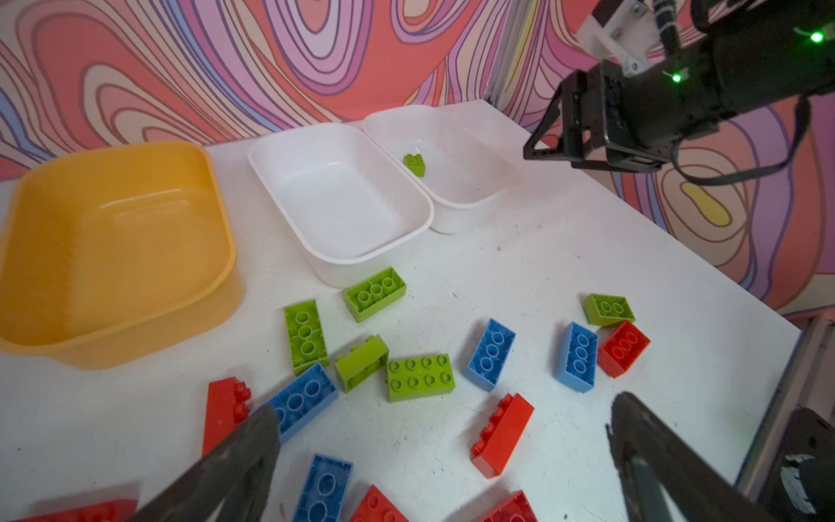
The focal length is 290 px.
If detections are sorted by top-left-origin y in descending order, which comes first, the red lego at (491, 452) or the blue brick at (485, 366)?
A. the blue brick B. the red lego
B.
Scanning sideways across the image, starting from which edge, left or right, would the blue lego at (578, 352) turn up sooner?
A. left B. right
B.
